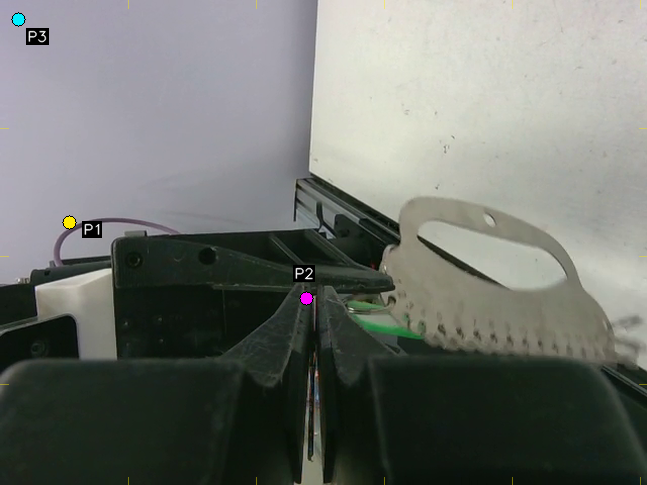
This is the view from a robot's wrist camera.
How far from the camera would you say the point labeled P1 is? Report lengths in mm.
Approximately 663 millimetres
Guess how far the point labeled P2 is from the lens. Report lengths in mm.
Approximately 126 millimetres
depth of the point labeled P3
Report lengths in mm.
Approximately 545 millimetres
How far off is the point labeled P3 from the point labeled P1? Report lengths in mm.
Approximately 299 millimetres
